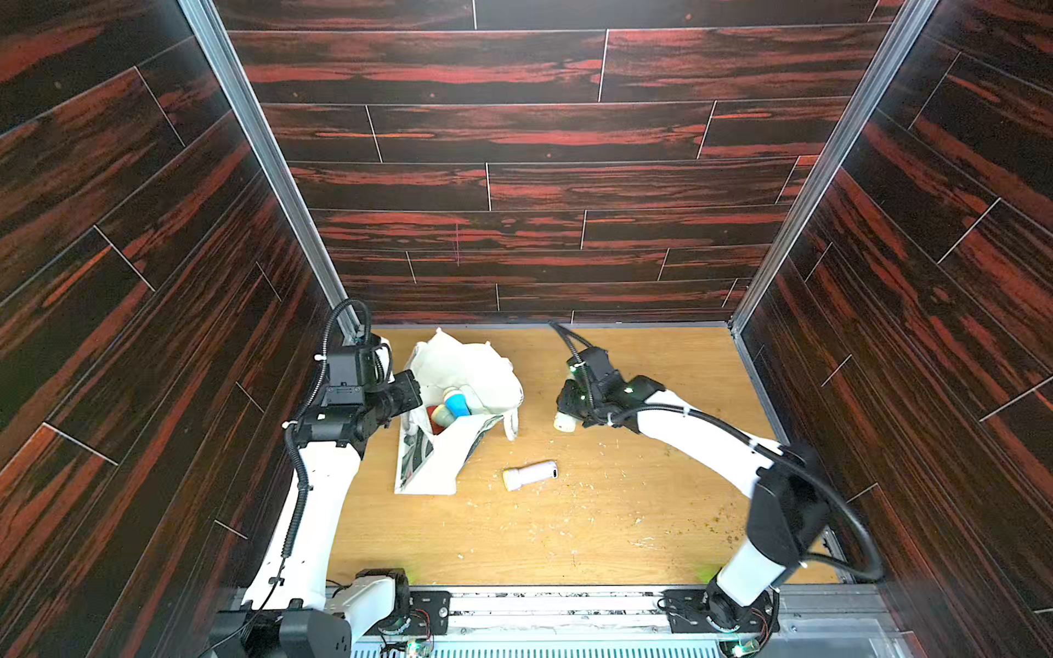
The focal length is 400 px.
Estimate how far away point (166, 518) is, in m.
0.622
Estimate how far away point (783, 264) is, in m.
1.041
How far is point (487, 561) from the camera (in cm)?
81.4
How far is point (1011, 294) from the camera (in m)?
0.547
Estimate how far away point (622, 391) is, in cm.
62.2
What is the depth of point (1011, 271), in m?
0.544
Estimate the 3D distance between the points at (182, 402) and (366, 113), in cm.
62.2
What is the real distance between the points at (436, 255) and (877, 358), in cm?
97.3
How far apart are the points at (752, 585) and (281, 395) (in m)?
0.976
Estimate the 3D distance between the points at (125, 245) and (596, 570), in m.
0.938
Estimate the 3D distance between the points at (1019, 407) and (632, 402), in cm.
51.2
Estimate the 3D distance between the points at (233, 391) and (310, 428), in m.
0.389
